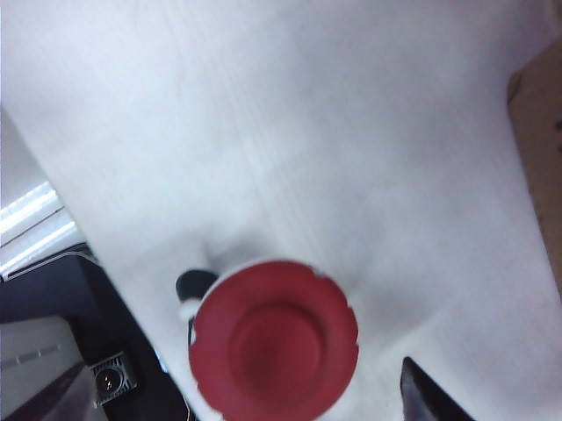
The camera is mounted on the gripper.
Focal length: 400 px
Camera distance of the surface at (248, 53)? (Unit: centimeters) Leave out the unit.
22.8
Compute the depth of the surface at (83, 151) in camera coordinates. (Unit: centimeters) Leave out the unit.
21.7
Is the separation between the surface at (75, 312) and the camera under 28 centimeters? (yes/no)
No
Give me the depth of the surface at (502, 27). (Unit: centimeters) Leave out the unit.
23.7
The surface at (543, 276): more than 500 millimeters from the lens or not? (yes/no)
No
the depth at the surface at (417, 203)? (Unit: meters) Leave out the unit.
0.225
